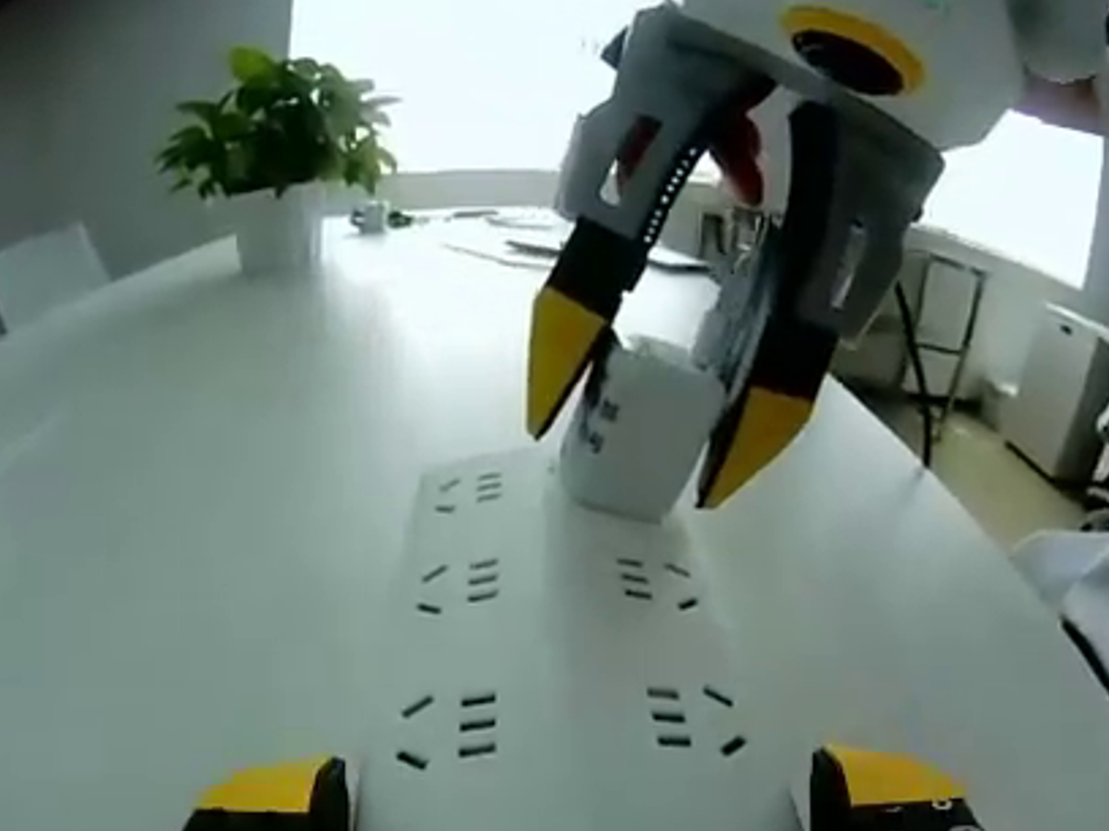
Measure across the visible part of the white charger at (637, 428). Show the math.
Real size ≈ 4.0 cm
Edges: (580, 400), (699, 459)
Size in the image = √((699 − 580)² + (459 − 400)²) = 133 px
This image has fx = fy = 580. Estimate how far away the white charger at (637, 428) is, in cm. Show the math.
Depth = focal length × real size ÷ size in the image = 580 × 4.0 ÷ 133 = 17.4 cm
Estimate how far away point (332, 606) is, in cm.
18.0
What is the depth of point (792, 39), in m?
0.080
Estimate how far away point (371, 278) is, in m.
0.634
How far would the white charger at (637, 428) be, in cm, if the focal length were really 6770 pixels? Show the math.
Depth = focal length × real size ÷ size in the image = 6770 × 4.0 ÷ 133 = 203.6 cm
